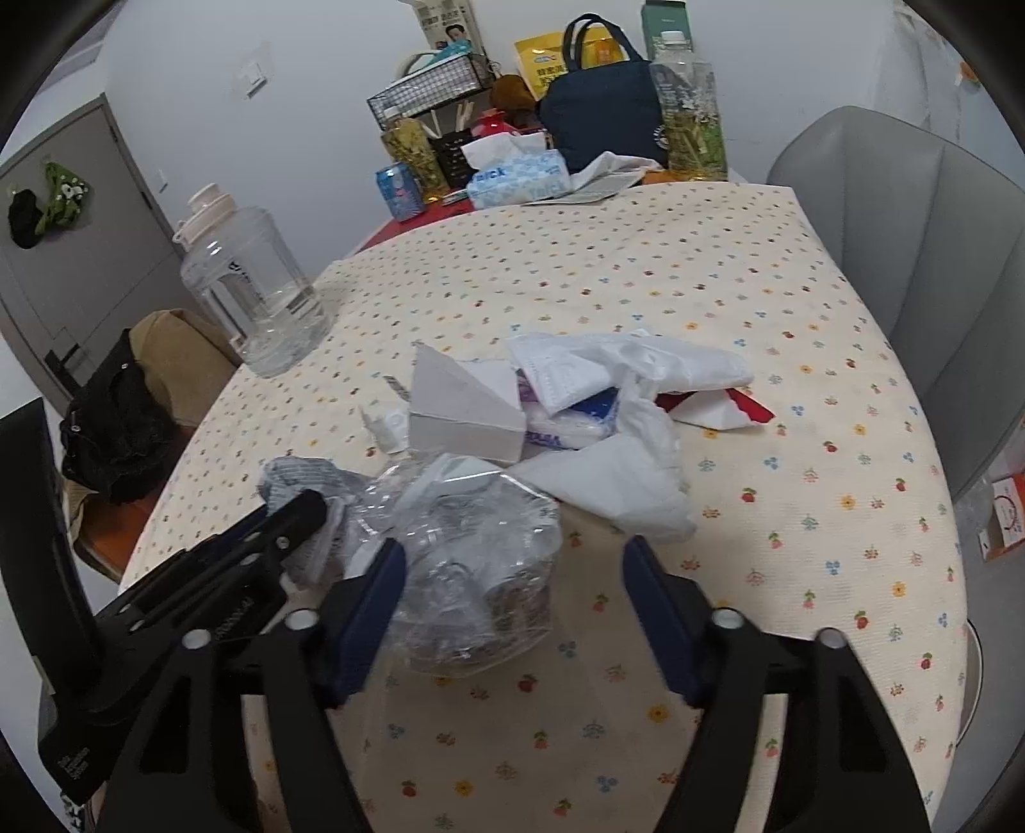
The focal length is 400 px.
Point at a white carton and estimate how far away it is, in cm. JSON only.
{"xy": [462, 411], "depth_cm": 15.4}
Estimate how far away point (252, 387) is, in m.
0.390
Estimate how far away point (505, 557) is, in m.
0.121
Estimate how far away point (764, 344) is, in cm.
20.3
